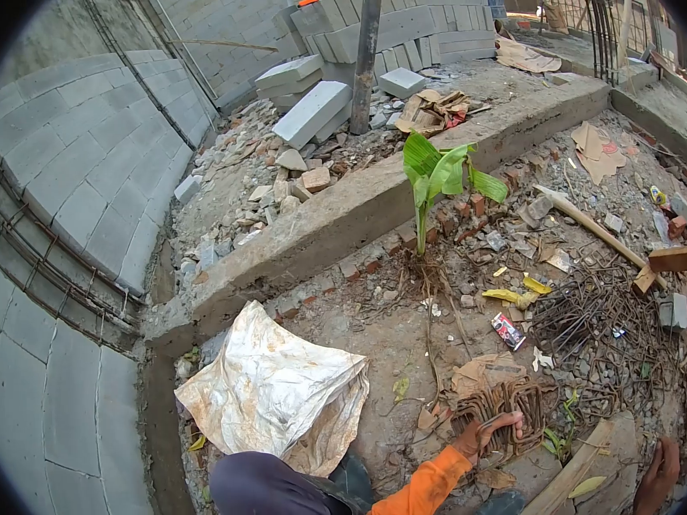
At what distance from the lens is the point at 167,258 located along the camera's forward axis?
118.8 cm

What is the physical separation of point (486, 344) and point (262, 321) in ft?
2.182

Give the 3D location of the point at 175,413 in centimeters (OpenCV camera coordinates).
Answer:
(-65.6, 59.1, 72.8)

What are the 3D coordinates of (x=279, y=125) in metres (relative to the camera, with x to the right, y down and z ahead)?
(-0.291, -0.592, 1.060)

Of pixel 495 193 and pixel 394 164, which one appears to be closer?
pixel 495 193

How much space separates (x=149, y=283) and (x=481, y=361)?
1.316 m

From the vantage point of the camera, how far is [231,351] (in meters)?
0.682

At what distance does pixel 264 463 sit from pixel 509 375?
1.981 feet

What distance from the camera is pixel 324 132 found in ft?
3.486

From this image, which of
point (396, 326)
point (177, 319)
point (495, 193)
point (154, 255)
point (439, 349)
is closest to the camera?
point (495, 193)

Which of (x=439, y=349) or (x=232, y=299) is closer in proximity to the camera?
(x=439, y=349)

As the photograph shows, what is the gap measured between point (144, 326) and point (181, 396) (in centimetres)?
37.1

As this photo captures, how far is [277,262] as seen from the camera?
771 mm

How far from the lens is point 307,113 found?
3.178 ft

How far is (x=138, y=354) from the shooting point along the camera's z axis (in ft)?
2.495

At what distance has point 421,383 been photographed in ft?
1.922

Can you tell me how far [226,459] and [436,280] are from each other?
67.3cm

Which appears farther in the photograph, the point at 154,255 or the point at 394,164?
the point at 154,255

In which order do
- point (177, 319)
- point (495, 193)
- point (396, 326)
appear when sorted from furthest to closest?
point (177, 319) → point (396, 326) → point (495, 193)

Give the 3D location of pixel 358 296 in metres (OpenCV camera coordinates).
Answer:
(0.047, 0.122, 0.816)

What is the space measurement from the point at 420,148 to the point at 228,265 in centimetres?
66.6

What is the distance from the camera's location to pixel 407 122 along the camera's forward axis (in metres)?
0.930

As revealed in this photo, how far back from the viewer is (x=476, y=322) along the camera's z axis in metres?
0.651
